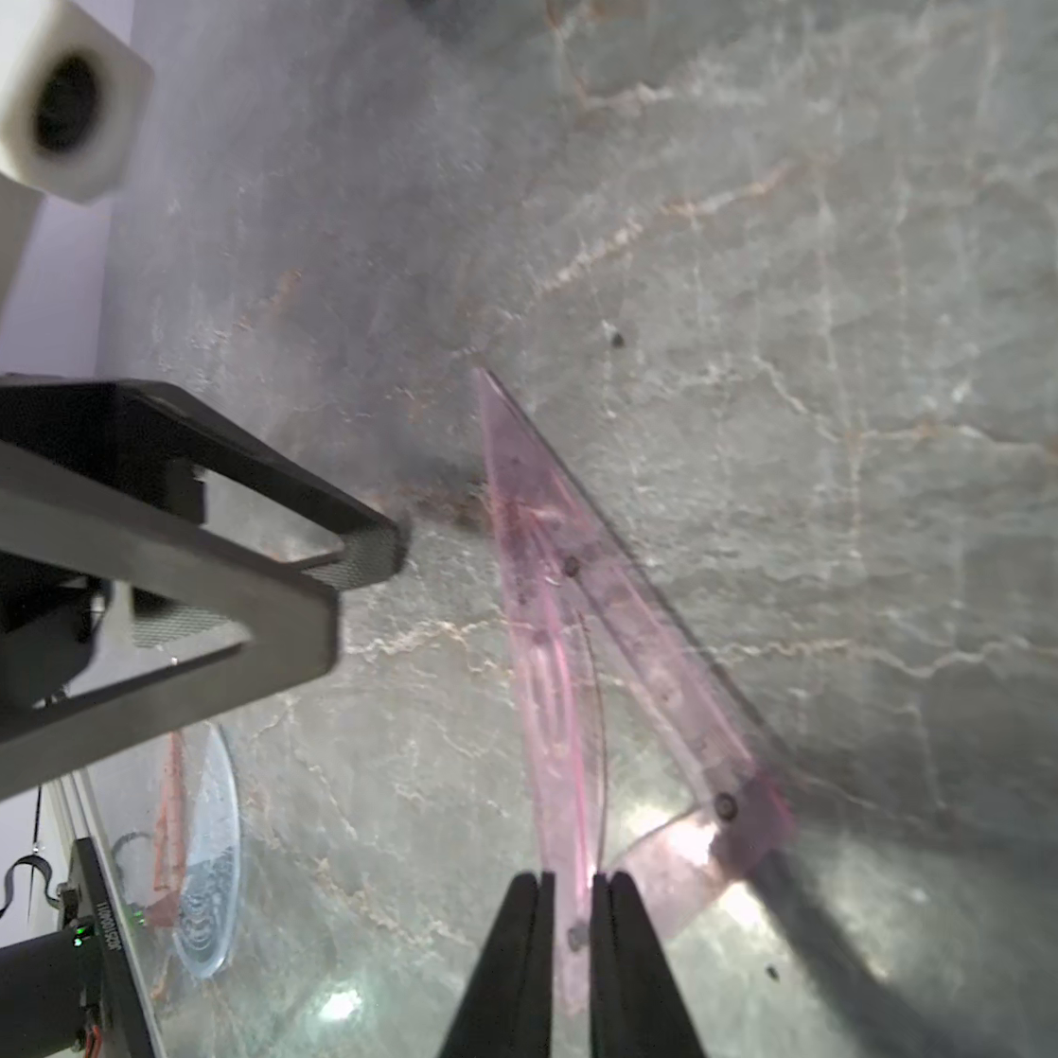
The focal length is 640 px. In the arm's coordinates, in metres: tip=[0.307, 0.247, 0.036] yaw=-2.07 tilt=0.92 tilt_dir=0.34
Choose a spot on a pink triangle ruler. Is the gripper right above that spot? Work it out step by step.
Pink triangle ruler: at (581, 597)
Going straight down, the gripper lands at: (672, 866)
Gap right in the picture: about -0.021 m
Gap up in the picture: about 0.045 m
Picture right, in the arm's axes = (cos(yaw), sin(yaw)) = (cos(-2.07), sin(-2.07)) = (-0.479, -0.878)
Picture up, in the arm's axes = (-sin(yaw), cos(yaw)) = (0.878, -0.479)
Move = gap right * picture right + gap up * picture up = -0.021 * (-0.479, -0.878) + 0.045 * (0.878, -0.479) = (0.050, -0.003) m
Goal = tip + move = (0.307, 0.247) + (0.050, -0.003) = (0.357, 0.244) m
Length of the move = sqrt(0.050^2 + (-0.003)^2) = 0.050 m
Lined up (within 0.02 m)? 0.050 >= 0.02, so no
